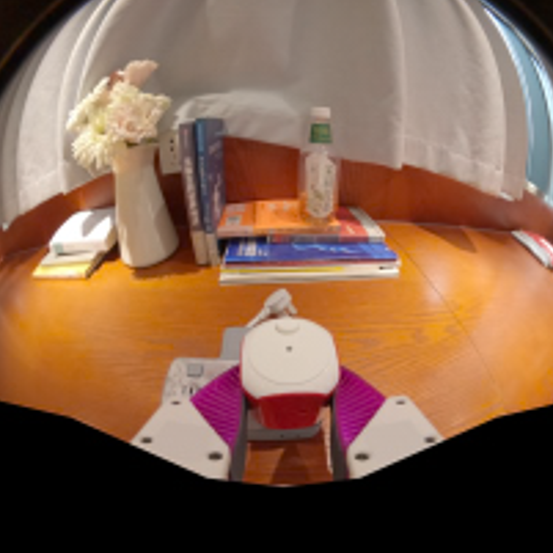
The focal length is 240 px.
Question: From the point at (389, 378), how far is the point at (169, 147), in mm? Digits only.
Answer: 524

Question: How far is the point at (235, 337) located from the point at (108, 403), in mm? Digits only.
Answer: 176

Question: i need the depth for the point at (235, 337)
Use mm. Digits only.
Answer: 238

Question: Which of the point at (108, 403) or the point at (103, 254) is the shorter distance from the camera?
Answer: point at (108, 403)

Question: From this vantage point, how far off is the point at (188, 304), in mm? Digits only.
Answer: 327

Question: distance from camera to the point at (138, 207), in mm? Digits only.
Answer: 356

Question: Depth to the point at (389, 378), please. Use mm. Digits only.
Answer: 223

Question: depth of the point at (169, 147)
Use mm. Digits only.
Answer: 392

